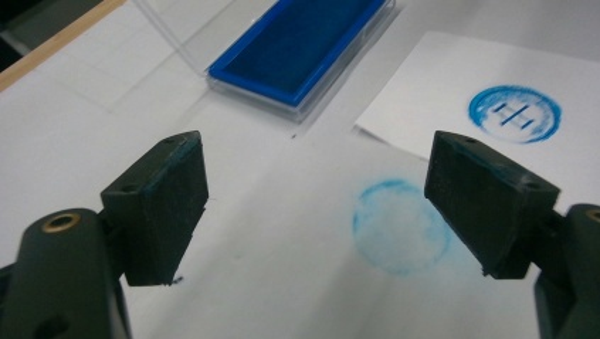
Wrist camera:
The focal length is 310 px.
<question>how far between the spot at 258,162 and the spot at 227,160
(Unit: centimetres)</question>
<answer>2.2 centimetres</answer>
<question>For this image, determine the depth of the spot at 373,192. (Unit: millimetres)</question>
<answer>162 millimetres</answer>
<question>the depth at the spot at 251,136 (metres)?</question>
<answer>0.201 metres</answer>
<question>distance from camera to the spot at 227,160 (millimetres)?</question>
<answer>195 millimetres</answer>
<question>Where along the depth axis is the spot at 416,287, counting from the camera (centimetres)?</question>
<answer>13.3 centimetres</answer>
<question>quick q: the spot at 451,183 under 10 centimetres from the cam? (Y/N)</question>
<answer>Y</answer>
